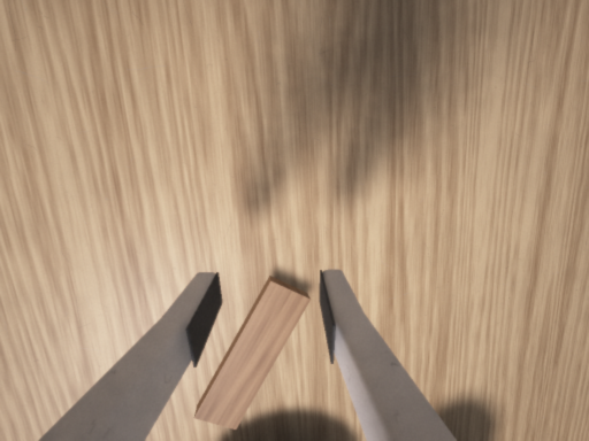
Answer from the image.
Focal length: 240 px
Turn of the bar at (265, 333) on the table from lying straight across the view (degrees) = 60
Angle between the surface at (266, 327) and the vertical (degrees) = 90
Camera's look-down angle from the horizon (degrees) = 76
